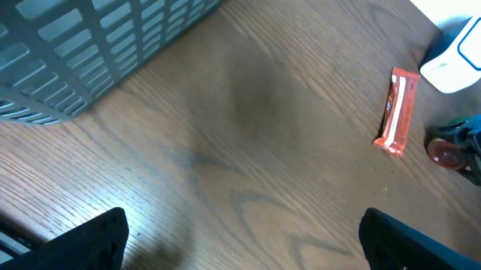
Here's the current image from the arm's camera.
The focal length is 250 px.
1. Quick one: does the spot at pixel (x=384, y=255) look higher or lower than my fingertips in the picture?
Lower
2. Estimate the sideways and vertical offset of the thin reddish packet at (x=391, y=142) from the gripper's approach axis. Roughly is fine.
Right by 27 cm and down by 13 cm
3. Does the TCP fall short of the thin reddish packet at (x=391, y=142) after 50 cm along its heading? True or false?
False
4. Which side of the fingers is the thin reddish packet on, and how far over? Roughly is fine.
Right by 27 cm
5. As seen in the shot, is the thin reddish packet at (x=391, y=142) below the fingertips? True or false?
False
